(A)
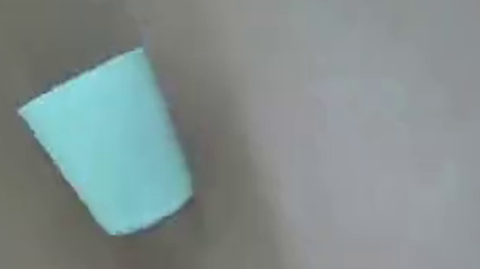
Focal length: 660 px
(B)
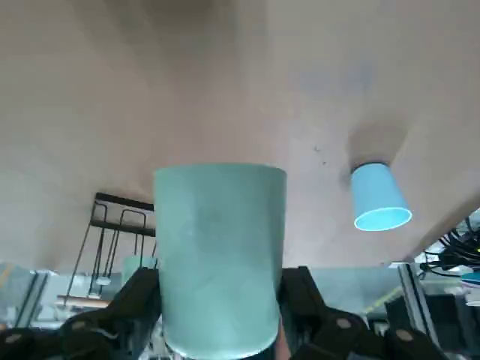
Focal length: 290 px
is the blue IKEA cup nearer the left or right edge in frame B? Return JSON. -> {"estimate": "right"}
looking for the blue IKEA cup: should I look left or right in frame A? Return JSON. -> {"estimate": "left"}
